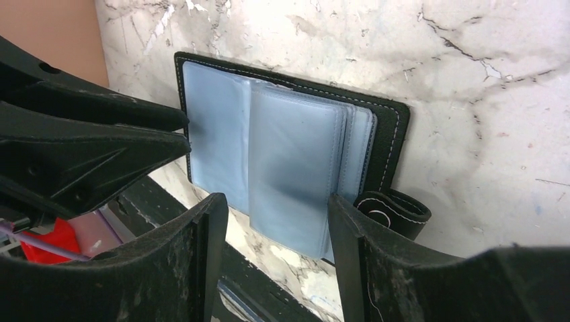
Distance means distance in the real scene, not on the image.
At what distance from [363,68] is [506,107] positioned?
2.17 inches

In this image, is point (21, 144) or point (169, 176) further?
point (169, 176)

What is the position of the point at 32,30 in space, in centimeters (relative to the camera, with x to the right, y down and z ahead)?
(-20.2, -10.5, 22.9)

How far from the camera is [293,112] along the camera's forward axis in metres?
0.144

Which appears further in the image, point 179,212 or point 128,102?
point 179,212

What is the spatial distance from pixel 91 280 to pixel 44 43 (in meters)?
0.280

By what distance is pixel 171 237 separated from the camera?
0.088 m

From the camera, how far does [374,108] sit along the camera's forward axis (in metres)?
0.125

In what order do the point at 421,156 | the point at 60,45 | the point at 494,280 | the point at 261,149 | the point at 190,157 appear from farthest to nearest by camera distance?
the point at 60,45, the point at 190,157, the point at 261,149, the point at 421,156, the point at 494,280

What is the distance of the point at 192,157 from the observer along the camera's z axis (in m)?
0.220

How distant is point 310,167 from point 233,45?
8.6 cm

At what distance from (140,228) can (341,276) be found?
0.331m

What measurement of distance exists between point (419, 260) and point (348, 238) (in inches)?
1.38

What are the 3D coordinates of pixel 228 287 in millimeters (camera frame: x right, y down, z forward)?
(-55, 120, 279)

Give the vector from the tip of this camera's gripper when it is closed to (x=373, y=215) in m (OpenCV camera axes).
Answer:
(0.045, 0.005, -0.015)

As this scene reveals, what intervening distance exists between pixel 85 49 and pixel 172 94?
113mm

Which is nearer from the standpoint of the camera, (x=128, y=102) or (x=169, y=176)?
(x=128, y=102)

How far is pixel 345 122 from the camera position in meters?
0.131

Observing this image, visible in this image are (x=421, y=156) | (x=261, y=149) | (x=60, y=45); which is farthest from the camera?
(x=60, y=45)

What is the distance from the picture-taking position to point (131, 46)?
0.241m

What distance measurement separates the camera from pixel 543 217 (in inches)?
4.13

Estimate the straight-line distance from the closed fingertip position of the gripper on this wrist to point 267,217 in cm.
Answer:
3.8

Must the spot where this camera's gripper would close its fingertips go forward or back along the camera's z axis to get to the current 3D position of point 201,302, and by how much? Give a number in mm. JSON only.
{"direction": "back", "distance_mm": 45}

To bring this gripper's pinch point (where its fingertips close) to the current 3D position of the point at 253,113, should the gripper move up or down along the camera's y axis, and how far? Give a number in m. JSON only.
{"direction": "up", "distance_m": 0.046}

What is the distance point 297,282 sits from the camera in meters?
0.209

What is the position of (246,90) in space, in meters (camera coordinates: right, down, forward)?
(-0.023, -0.040, 0.164)

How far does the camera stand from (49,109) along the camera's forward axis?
0.166 metres
